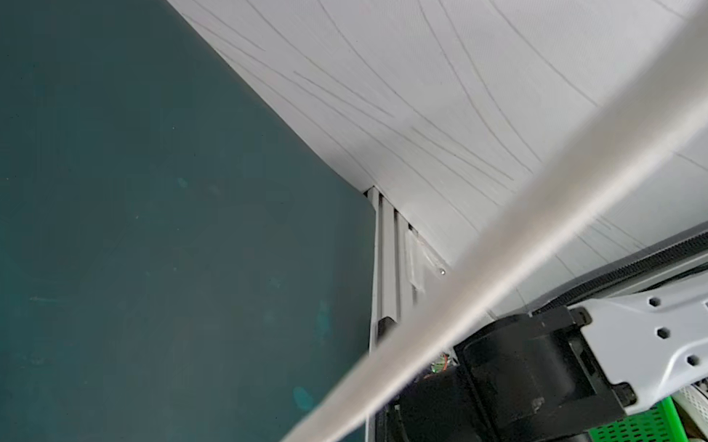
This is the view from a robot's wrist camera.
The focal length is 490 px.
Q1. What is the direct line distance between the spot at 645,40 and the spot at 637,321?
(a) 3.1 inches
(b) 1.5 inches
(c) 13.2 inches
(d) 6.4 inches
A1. (c) 13.2 inches

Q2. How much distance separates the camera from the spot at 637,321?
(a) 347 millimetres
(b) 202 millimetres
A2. (a) 347 millimetres

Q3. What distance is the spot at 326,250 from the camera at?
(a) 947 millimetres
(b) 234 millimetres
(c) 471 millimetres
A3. (c) 471 millimetres

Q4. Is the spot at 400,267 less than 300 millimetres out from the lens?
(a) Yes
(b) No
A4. (b) No

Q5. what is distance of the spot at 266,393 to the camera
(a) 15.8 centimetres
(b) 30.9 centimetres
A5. (b) 30.9 centimetres

